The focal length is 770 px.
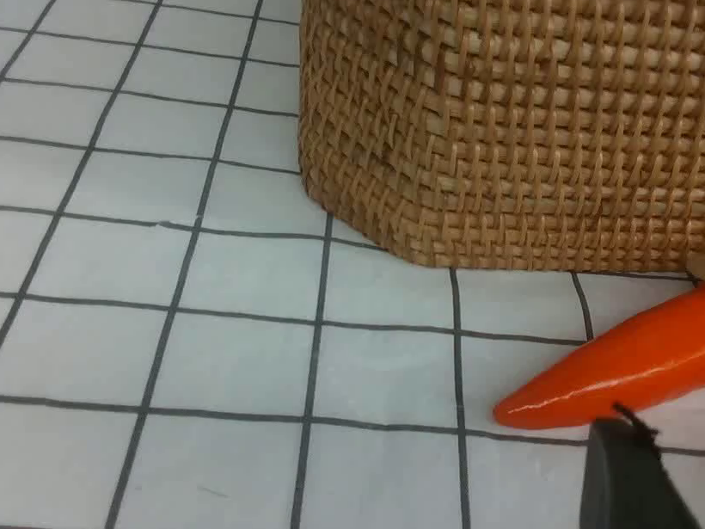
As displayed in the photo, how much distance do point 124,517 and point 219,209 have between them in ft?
0.41

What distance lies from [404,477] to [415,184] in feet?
0.33

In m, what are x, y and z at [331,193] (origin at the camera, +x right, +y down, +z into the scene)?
(-0.008, -0.028, 0.305)

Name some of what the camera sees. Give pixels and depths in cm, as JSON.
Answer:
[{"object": "basket wall", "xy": [585, 120], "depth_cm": 25.4}, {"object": "carrot", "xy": [699, 341], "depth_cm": 24.5}]

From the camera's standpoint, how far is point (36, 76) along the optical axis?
35.2 centimetres

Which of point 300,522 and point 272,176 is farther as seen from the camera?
point 272,176

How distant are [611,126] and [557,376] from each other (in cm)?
8.6

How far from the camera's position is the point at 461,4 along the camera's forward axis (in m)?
0.23

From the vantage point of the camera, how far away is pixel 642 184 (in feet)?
0.89

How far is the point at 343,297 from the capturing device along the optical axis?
0.904ft

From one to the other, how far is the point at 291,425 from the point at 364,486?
3.0cm

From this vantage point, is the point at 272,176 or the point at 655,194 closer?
the point at 655,194

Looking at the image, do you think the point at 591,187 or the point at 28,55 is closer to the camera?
the point at 591,187

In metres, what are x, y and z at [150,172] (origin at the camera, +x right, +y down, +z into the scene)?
(-0.079, -0.036, 0.314)

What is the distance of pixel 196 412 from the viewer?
0.24 m

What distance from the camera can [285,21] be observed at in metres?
0.41

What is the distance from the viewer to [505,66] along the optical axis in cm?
23.9

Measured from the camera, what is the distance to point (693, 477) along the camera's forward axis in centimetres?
23.5
